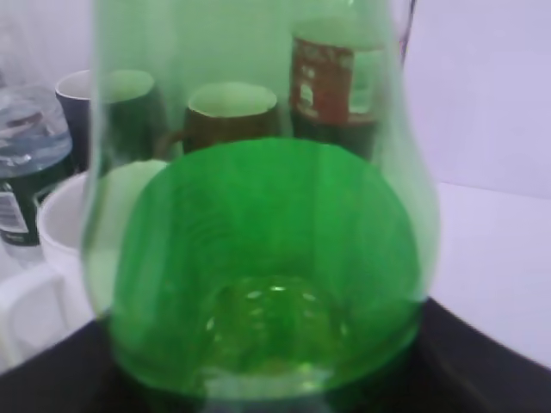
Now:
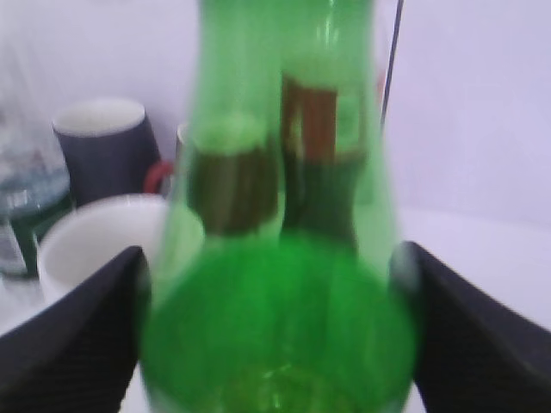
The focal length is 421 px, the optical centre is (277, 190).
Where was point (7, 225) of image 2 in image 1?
[8, 191]
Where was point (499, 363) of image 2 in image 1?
on the gripper
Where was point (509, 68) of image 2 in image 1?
out of view
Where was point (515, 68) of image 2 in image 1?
out of view
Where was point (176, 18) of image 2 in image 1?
out of view
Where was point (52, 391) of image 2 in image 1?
on the gripper
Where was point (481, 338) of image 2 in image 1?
on the gripper
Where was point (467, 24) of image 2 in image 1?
out of view
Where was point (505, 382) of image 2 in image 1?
on the gripper
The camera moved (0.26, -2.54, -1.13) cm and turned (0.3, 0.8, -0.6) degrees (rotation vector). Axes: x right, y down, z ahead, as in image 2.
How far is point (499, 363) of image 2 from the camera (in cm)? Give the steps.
Same point in image 1: it moves with the camera, so can't triangulate
Depth: about 6.9 cm
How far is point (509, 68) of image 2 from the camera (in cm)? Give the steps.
Same point in image 1: out of view, so can't triangulate
Depth: about 33.0 cm
